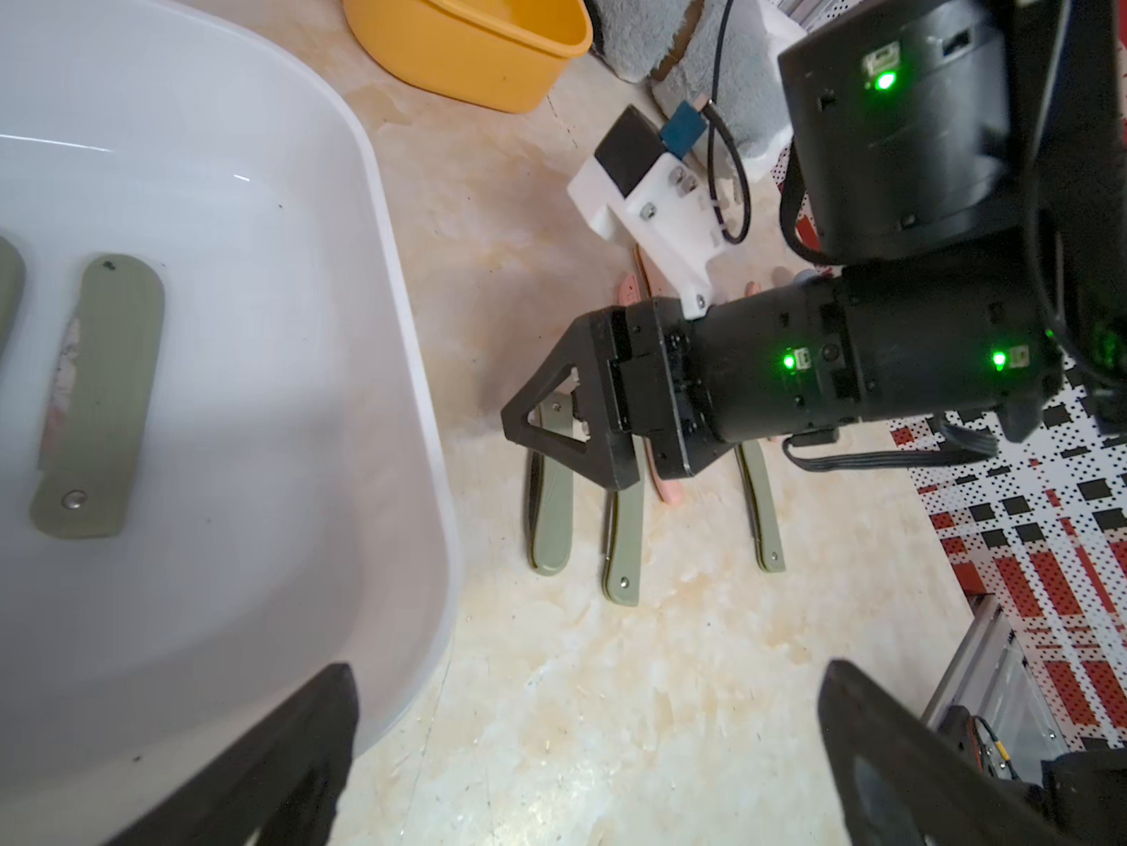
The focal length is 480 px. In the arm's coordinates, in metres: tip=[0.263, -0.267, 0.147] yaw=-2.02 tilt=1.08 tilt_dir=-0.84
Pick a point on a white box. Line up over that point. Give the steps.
White box: pixel (415, 366)
Going straight down, the gripper lands at: (395, 686)
Gap right in the image ≈ -0.029 m (measured parallel to the ground, though from here the point appears right of the landing spot)
Gap up in the image ≈ 0.097 m
Image right, in the arm's axes = (cos(yaw), sin(yaw)) = (cos(-2.02), sin(-2.02)) = (-0.434, -0.901)
Image up, in the arm's axes = (-sin(yaw), cos(yaw)) = (0.901, -0.434)
Move = gap right × image right + gap up × image up = -0.029 × (-0.434, -0.901) + 0.097 × (0.901, -0.434) = (0.100, -0.016) m
Target = tip + move = (0.263, -0.267) + (0.100, -0.016) = (0.363, -0.283) m
Distance to move = √(0.100² + (-0.016)²) = 0.101 m
Lined up already (within 0.02 m)? 0.101 ≥ 0.02, so no
